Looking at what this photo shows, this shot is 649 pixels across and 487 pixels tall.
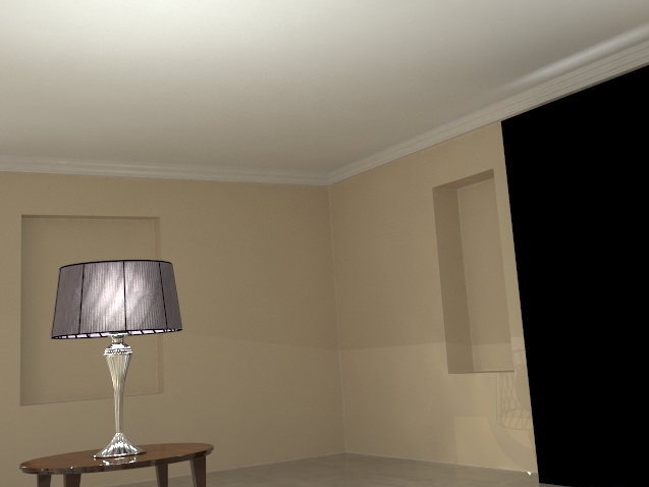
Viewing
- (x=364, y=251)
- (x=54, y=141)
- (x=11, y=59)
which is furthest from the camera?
(x=364, y=251)

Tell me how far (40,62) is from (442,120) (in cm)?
285

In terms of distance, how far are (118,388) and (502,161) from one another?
3.34 m

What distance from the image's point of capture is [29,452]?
6.44 meters

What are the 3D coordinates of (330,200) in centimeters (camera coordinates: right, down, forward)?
(5, -38, 789)

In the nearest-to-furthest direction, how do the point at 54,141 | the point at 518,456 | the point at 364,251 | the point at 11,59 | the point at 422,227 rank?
the point at 11,59, the point at 518,456, the point at 54,141, the point at 422,227, the point at 364,251

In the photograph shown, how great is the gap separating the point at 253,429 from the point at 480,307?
210cm

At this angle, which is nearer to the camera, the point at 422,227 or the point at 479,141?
the point at 479,141

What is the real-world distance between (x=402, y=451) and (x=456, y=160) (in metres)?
2.25

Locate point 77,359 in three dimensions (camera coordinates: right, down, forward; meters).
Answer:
(-1.80, 0.84, 6.82)

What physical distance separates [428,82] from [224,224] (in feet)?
8.58

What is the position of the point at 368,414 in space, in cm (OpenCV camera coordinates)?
(35, 135, 735)

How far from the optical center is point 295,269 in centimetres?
764

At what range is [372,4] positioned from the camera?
13.3 feet

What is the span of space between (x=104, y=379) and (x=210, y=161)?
1825 mm

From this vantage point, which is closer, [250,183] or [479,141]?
[479,141]

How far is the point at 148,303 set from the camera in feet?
10.8

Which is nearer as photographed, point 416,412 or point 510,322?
point 510,322

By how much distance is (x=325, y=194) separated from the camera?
7.88 metres

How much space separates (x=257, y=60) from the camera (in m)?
4.78

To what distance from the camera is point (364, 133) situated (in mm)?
6566

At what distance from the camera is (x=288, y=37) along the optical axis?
4.44 metres

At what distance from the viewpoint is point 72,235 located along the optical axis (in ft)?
22.7
